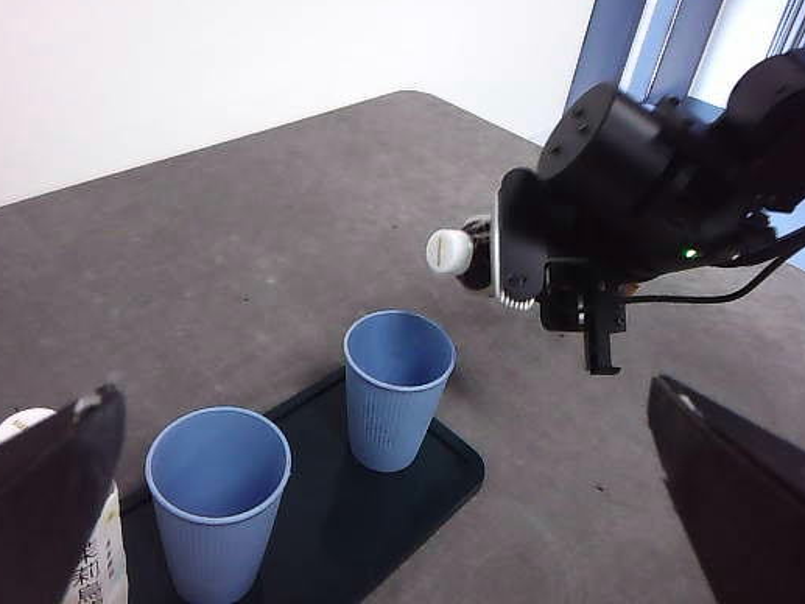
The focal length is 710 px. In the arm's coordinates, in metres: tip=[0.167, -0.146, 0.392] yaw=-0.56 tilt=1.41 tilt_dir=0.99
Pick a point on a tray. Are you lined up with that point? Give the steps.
Tray: pixel (351, 522)
Where the gripper would land, going straight down: below the picture
Gap right in the picture: about 0.003 m
Gap up in the picture: about 0.257 m
Picture right, in the arm's axes = (cos(yaw), sin(yaw)) = (cos(-0.56), sin(-0.56)) = (0.847, -0.531)
Picture up, in the arm's axes = (-sin(yaw), cos(yaw)) = (0.531, 0.847)
Move = gap right * picture right + gap up * picture up = 0.003 * (0.847, -0.531) + 0.257 * (0.531, 0.847) = (0.139, 0.216) m
Target = tip + move = (0.167, -0.146) + (0.139, 0.216) = (0.306, 0.070) m
Distance to move = sqrt(0.139^2 + 0.216^2) = 0.257 m
Lined up (within 0.02 m)? 0.257 >= 0.02, so no
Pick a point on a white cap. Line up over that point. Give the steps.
White cap: pixel (450, 246)
Where the gripper would land, going straight down: below the picture
Gap right in the picture: about 0.054 m
Gap up in the picture: about 0.308 m
Picture right, in the arm's axes = (cos(yaw), sin(yaw)) = (cos(-0.56), sin(-0.56)) = (0.847, -0.531)
Picture up, in the arm's axes = (-sin(yaw), cos(yaw)) = (0.531, 0.847)
Move = gap right * picture right + gap up * picture up = 0.054 * (0.847, -0.531) + 0.308 * (0.531, 0.847) = (0.209, 0.232) m
Target = tip + move = (0.167, -0.146) + (0.209, 0.232) = (0.376, 0.086) m
Distance to move = sqrt(0.209^2 + 0.232^2) = 0.312 m
Lined up before the move (within 0.02 m)? 0.312 >= 0.02, so no
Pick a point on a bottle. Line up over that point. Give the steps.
Bottle: pixel (98, 581)
Where the gripper would land, going straight down: below the picture
Gap right in the picture: about -0.118 m
Gap up in the picture: about 0.119 m
Picture right, in the arm's axes = (cos(yaw), sin(yaw)) = (cos(-0.56), sin(-0.56)) = (0.847, -0.531)
Picture up, in the arm's axes = (-sin(yaw), cos(yaw)) = (0.531, 0.847)
Move = gap right * picture right + gap up * picture up = -0.118 * (0.847, -0.531) + 0.119 * (0.531, 0.847) = (-0.037, 0.163) m
Target = tip + move = (0.167, -0.146) + (-0.037, 0.163) = (0.130, 0.017) m
Distance to move = sqrt((-0.037)^2 + 0.163^2) = 0.167 m
Lined up before the move (within 0.02 m)? 0.167 >= 0.02, so no
